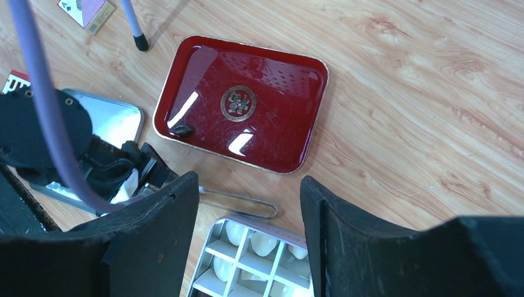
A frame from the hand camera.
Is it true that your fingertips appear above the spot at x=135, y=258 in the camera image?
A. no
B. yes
B
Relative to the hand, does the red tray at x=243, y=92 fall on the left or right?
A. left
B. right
A
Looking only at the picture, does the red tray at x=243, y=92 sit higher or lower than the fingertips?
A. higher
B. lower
A
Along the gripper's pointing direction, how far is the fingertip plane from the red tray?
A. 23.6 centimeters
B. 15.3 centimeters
A
